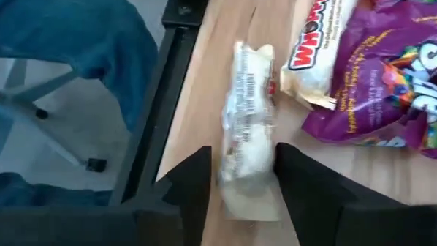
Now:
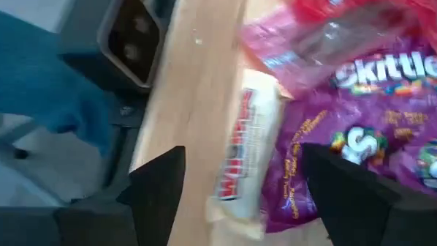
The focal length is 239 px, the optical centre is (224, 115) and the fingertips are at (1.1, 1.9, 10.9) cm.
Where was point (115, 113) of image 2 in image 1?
[172, 13]
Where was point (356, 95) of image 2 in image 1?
[429, 1]
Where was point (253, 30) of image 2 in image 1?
out of view
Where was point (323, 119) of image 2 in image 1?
[392, 34]
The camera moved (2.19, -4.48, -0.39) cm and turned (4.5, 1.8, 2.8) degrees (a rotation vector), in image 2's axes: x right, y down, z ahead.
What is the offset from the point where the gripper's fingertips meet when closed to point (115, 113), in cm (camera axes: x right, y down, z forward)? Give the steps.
Same point in image 1: (172, 13)
Lens distortion: small
Corrected for the turn = (172, 13) rotated by (-4.5, -1.8, -2.8) degrees = (161, 37)
Parallax in y = 37 - 113 = -76 px
Pixels from centre = 37 - 115 = -78 px
Depth = (focal length * move down - pixels from centre * move ahead) / parallax = (239 * (-4.48) - (-78) * (-0.39)) / (-76) = (-1070.72 - 30.42) / (-76) = -1101.14 / (-76) = 14.5 cm
Right of the camera = (x - centre x) * depth / focal length = (115 - 224) * 14.5 / 239 = -6.6 cm
Down from the camera = (y - centre y) * depth / focal length = (113 - 115) * 14.5 / 239 = -0.1 cm
From the fingertips = (right, down, depth) - fingertips = (-6.6, -0.1, 14.5) - (1.1, 1.9, 10.9) = (-7.7, -2.0, 3.6) cm
If I closed now, would that point be between the fingertips? no
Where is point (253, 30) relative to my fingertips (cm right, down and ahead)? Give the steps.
Same point in image 1: out of view, so can't triangulate
Depth by eye: about 15.7 cm
Right of the camera = (x - centre x) * depth / focal length = (253 - 224) * 15.7 / 239 = 1.9 cm
Down from the camera = (y - centre y) * depth / focal length = (30 - 115) * 15.7 / 239 = -5.6 cm
From the fingertips = (right, down, depth) - fingertips = (1.9, -5.6, 15.7) - (1.1, 1.9, 10.9) = (0.8, -7.5, 4.8) cm
If I closed now, would that point be between the fingertips? no
